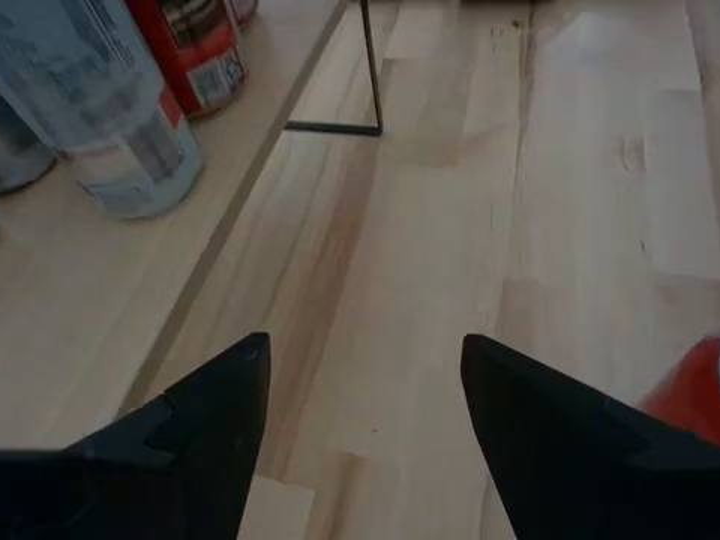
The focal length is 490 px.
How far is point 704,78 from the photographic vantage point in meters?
0.430

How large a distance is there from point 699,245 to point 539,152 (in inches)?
5.23

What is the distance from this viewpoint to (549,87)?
17.74 inches

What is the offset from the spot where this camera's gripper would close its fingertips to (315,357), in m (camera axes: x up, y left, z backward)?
(-0.040, 0.033, -0.221)

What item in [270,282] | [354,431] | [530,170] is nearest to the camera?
[354,431]

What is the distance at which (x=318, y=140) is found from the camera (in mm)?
454

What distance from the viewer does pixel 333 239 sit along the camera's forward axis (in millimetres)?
387

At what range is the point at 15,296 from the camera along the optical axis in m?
0.202

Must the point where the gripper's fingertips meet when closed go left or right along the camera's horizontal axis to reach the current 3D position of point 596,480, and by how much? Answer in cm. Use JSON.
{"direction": "right", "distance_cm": 2.8}

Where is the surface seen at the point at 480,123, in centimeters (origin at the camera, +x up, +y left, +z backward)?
(12.9, -10.5, -43.7)

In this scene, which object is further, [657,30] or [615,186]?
[657,30]

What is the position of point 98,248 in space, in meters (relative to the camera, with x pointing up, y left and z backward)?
(0.010, 0.119, -0.213)

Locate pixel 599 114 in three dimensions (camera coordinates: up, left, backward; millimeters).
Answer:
(131, -201, -424)

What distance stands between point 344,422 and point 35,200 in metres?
0.215

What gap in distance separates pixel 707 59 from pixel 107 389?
1.738ft

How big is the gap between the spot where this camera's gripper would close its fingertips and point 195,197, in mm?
148

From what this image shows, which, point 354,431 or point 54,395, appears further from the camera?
point 354,431

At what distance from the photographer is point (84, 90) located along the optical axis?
16.6cm

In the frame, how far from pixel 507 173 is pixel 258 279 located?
0.217m

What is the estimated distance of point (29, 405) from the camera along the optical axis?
6.76 inches

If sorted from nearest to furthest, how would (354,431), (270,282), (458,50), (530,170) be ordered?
(354,431) → (270,282) → (530,170) → (458,50)

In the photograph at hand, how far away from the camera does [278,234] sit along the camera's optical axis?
0.396 meters

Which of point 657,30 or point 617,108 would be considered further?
point 657,30

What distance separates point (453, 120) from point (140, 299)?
1.110ft

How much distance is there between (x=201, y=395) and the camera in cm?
7.2

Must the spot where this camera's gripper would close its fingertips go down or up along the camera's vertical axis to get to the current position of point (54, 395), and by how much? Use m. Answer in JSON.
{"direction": "down", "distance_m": 0.027}

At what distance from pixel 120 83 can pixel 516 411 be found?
0.569ft
